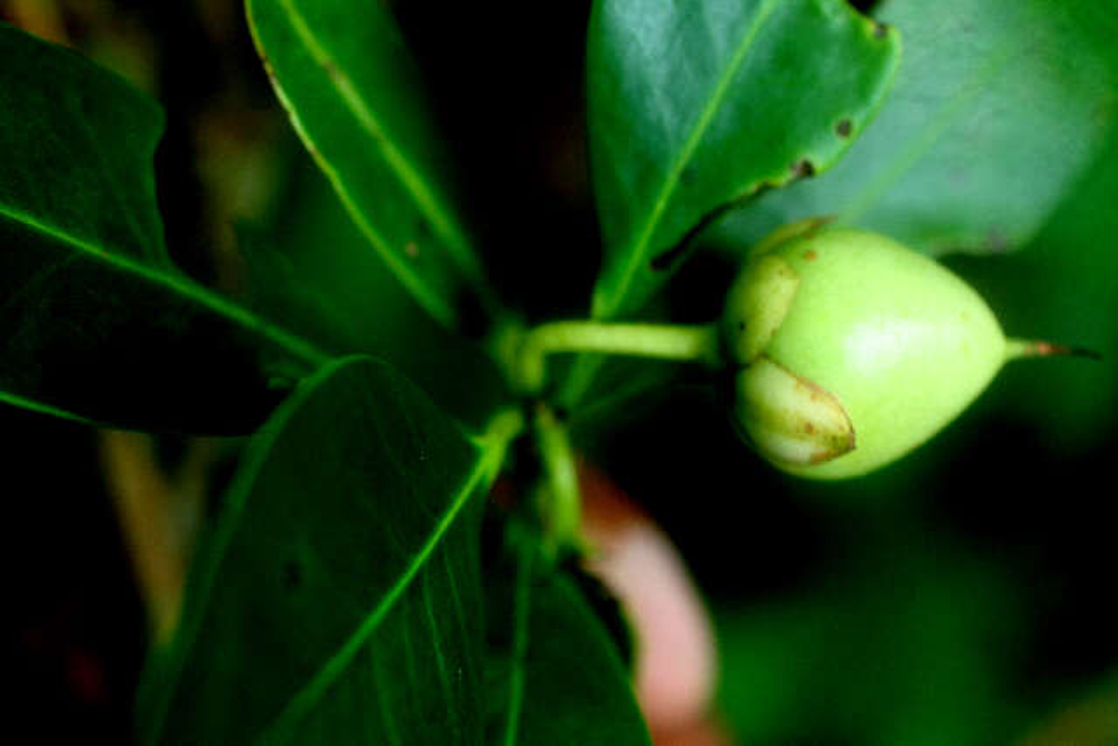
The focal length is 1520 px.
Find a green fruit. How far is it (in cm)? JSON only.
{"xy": [851, 350], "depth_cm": 10.6}
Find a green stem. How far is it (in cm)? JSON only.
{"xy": [614, 345], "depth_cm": 11.5}
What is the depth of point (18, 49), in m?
0.10
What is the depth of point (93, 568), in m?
0.17
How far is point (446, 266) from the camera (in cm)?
12.9
